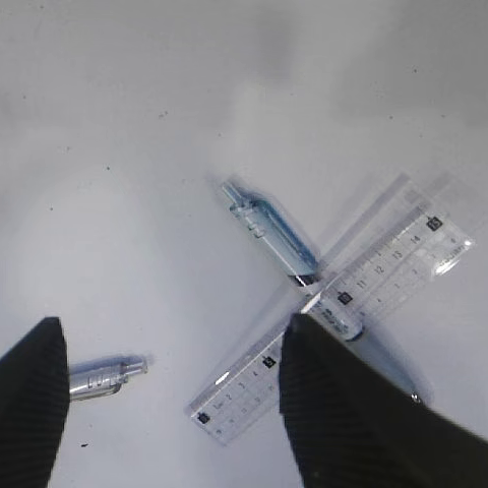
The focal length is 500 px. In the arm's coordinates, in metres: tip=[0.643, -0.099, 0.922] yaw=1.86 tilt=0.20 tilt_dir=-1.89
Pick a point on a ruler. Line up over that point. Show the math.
Ruler: pixel (422, 244)
Where the gripper would land: (210, 198)
Error right in the image ≈ 0.098 m
Error up in the image ≈ -0.019 m
Image right, in the arm's axes = (cos(yaw), sin(yaw)) = (cos(1.86), sin(1.86)) = (-0.285, 0.958)
Image up, in the arm's axes = (-sin(yaw), cos(yaw)) = (-0.958, -0.285)
Move = error right × image right + error up × image up = 0.098 × (-0.285, 0.958) + (-0.019) × (-0.958, -0.285) = (-0.010, 0.099) m
Target = tip + move = (0.643, -0.099) + (-0.010, 0.099) = (0.633, 0.000) m
Distance to move = √((-0.010)² + 0.099²) = 0.100 m
Already lined up (within 0.02 m)? 0.100 ≥ 0.02, so no
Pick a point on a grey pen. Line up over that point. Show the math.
Grey pen: pixel (257, 214)
Where the gripper would land: (210, 198)
Error right in the image ≈ 0.023 m
Error up in the image ≈ -0.005 m
Image right, in the arm's axes = (cos(yaw), sin(yaw)) = (cos(1.86), sin(1.86)) = (-0.285, 0.958)
Image up, in the arm's axes = (-sin(yaw), cos(yaw)) = (-0.958, -0.285)
Move = error right × image right + error up × image up = 0.023 × (-0.285, 0.958) + (-0.005) × (-0.958, -0.285) = (-0.002, 0.023) m
Target = tip + move = (0.643, -0.099) + (-0.002, 0.023) = (0.641, -0.076) m
Distance to move = √((-0.002)² + 0.023²) = 0.023 m
Already lined up (within 0.02 m)? 0.023 ≥ 0.02, so no
